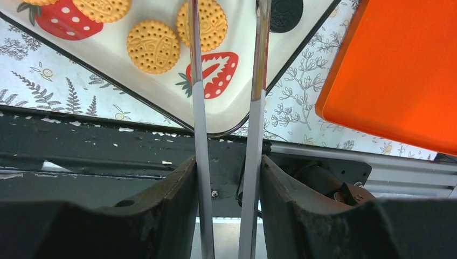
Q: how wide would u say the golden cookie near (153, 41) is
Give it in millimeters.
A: 47 mm.
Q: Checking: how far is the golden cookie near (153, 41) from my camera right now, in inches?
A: 8.4 in.
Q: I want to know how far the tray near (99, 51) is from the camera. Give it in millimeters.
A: 217 mm.
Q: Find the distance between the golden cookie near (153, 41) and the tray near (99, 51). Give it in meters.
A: 0.052 m.
